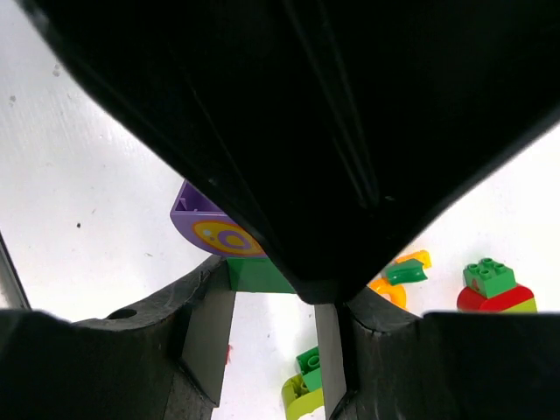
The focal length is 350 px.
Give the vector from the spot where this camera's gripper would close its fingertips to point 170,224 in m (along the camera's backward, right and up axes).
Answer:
(-0.151, -0.097, 0.004)

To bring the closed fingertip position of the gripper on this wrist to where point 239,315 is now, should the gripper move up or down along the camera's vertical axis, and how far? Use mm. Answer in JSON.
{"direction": "down", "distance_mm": 83}

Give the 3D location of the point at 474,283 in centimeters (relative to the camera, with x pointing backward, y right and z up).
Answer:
(-33.9, 18.6, -7.4)

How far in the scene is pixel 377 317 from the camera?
2.85 inches

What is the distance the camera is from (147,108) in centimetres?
4.4

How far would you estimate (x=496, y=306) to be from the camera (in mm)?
329

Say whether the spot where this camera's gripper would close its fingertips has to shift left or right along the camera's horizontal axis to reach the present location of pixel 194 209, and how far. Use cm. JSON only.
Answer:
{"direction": "left", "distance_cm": 2.5}

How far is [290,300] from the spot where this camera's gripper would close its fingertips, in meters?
0.19

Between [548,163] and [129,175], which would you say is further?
[548,163]

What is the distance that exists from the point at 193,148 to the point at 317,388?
321 millimetres

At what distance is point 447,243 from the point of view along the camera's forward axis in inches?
13.49

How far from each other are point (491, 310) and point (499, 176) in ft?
0.43

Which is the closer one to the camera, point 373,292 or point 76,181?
point 373,292

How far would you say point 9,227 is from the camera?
0.927 feet

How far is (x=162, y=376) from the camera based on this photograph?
0.208 ft

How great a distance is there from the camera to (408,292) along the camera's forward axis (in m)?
0.35

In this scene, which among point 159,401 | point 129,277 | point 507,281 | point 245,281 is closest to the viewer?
point 159,401

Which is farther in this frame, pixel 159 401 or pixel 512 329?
pixel 159 401

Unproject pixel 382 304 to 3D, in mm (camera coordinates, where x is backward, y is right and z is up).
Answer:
(-82, 23, -23)

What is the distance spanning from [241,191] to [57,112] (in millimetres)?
284

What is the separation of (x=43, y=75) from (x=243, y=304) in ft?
0.83

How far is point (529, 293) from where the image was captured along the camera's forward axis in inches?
13.03

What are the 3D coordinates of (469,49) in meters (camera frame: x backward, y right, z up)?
(-0.042, 0.023, 0.020)

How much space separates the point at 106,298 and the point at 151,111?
31.1 cm

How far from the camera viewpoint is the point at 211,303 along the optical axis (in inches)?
3.81

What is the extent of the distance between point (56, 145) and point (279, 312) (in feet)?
0.79

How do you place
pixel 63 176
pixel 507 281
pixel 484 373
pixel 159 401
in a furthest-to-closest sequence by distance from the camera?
pixel 507 281
pixel 63 176
pixel 159 401
pixel 484 373
